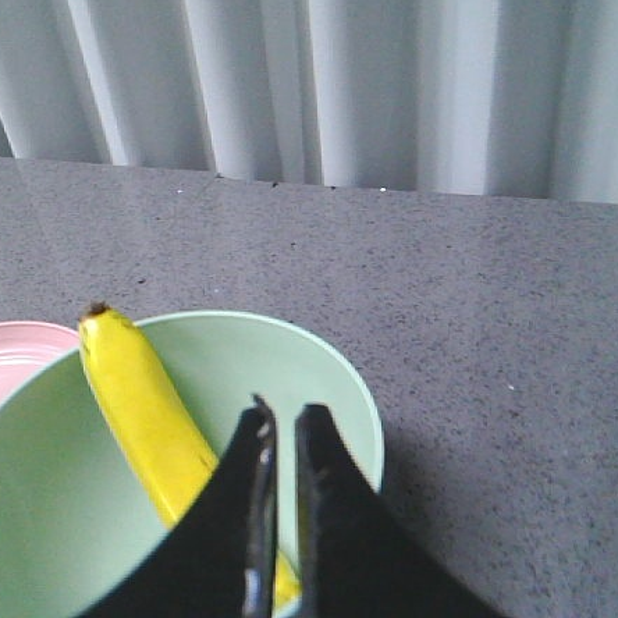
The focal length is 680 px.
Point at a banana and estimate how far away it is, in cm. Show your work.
Position in the image: (162, 443)
Endpoints: (110, 428), (175, 390)
Size in the image = √((175 - 110)² + (428 - 390)²) = 75 px
Actual size ≈ 3.8 cm
Distance = focal length × actual size / size in the image = 680 × 3.8 / 75 = 34.5 cm
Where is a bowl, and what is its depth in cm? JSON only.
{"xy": [48, 514], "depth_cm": 34.8}
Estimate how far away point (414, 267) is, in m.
0.561
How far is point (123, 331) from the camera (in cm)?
35.7
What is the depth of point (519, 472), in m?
0.388
